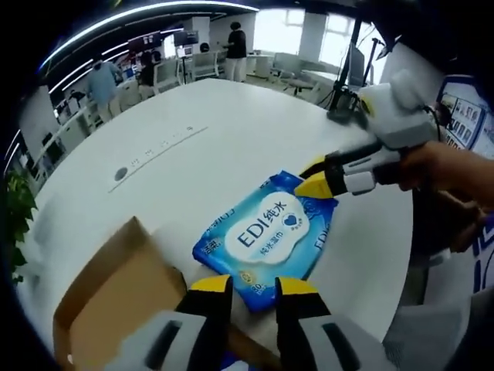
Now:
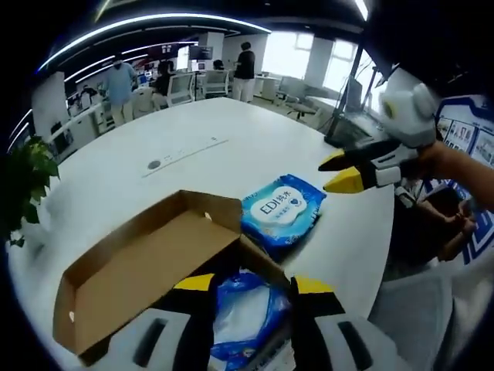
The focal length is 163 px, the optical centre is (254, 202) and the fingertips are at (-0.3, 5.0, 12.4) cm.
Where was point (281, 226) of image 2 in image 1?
[269, 266]
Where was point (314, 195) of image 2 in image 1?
[321, 206]
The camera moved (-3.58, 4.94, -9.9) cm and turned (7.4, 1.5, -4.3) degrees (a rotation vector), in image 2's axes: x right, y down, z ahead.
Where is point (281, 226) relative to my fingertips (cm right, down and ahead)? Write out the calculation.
Match in image 1: (269, 266)
Lens distortion: small
Corrected for the turn = (269, 266) rotated by (-7.4, -1.5, 4.3) degrees = (260, 292)
Shift in y = 292 - 226 = 66 px
Pixels from centre = 292 - 202 = 90 px
Depth = (focal length · move down - pixels from centre · move ahead) / shift = (163 · 4.94 - 90 · (-9.9)) / 66 = (805.22 - (-891)) / 66 = 1696.22 / 66 = 25.7 cm
Right of the camera = (x - centre x) · depth / focal length = (281 - 254) · 25.7 / 163 = 4.3 cm
Down from the camera = (y - centre y) · depth / focal length = (226 - 202) · 25.7 / 163 = 3.8 cm
Offset = (right, down, depth) - fingertips = (4.3, 3.8, 25.7) - (-0.3, 5.0, 12.4) = (4.6, -1.2, 13.3) cm
Between the fingers? no
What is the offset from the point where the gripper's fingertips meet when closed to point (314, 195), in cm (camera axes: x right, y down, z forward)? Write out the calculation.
Match in image 1: (321, 206)
Lens distortion: small
Corrected for the turn = (321, 206) rotated by (-7.4, -1.5, 4.3) degrees = (316, 232)
Shift in y = 232 - 195 = 37 px
Pixels from centre = 232 - 202 = 30 px
Depth = (focal length · move down - pixels from centre · move ahead) / shift = (163 · 4.94 - 30 · (-9.9)) / 37 = (805.22 - (-297)) / 37 = 1102.22 / 37 = 29.8 cm
Right of the camera ≈ 11.4 cm
Down from the camera ≈ -1.2 cm
Offset = (right, down, depth) - fingertips = (11.4, -1.2, 29.8) - (-0.3, 5.0, 12.4) = (11.7, -6.2, 17.4) cm
Between the fingers? no
